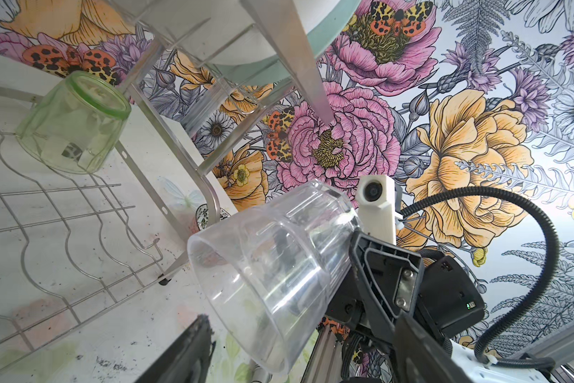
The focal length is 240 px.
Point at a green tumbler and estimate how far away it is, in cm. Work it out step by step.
Location: (73, 124)
Opposite edges: (47, 165), (101, 79)
Size in the image = √((101 - 47)² + (165 - 79)²) = 102 px
Actual size ≈ 11.2 cm
Depth = focal length · actual size / size in the image = 240 · 11.2 / 102 = 26.4 cm
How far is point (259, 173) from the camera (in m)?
0.743
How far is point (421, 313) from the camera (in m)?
0.245
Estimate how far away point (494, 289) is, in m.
0.572
